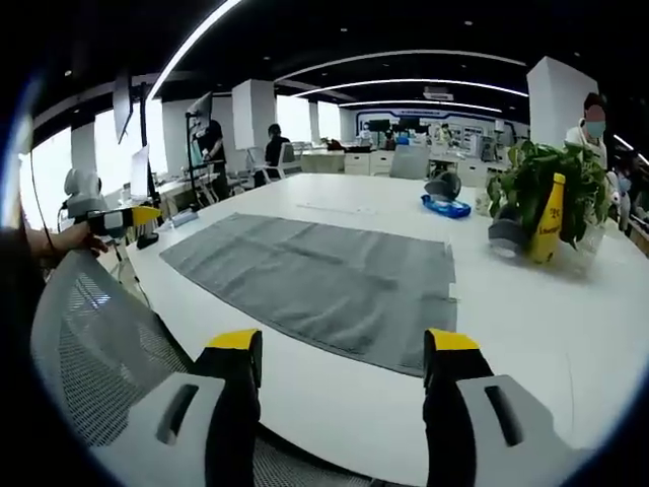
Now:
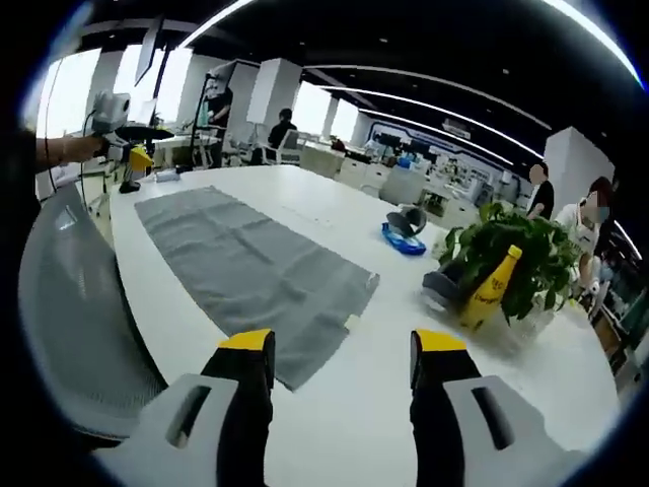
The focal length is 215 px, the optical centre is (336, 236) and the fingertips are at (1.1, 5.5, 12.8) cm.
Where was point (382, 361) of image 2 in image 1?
[498, 316]
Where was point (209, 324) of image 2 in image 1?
[315, 350]
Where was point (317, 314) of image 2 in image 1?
[420, 294]
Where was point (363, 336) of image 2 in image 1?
[470, 300]
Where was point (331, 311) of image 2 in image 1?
[429, 288]
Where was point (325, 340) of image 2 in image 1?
[441, 316]
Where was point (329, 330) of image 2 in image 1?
[438, 306]
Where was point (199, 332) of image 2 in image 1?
[311, 363]
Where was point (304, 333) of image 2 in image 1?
[418, 318]
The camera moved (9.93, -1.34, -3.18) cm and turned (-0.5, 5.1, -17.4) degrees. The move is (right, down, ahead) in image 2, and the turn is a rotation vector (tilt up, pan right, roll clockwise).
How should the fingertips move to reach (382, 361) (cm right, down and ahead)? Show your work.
Same point in image 1: (498, 316)
Lens distortion: too large to triangulate
Estimated depth: about 28.8 cm
Right of the camera: about 7.2 cm
Down from the camera: about 19.6 cm
Offset = (right, down, depth) - fingertips = (7.2, 19.6, 28.8) - (1.1, 5.5, 12.8) = (6.1, 14.1, 16.0) cm
Between the fingers? no
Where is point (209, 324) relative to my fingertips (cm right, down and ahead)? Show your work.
Same point in image 1: (315, 350)
Lens distortion: too large to triangulate
Estimated depth: about 26.0 cm
Right of the camera: about -19.0 cm
Down from the camera: about 13.1 cm
Offset = (right, down, depth) - fingertips = (-19.0, 13.1, 26.0) - (1.1, 5.5, 12.8) = (-20.1, 7.6, 13.2) cm
Between the fingers? no
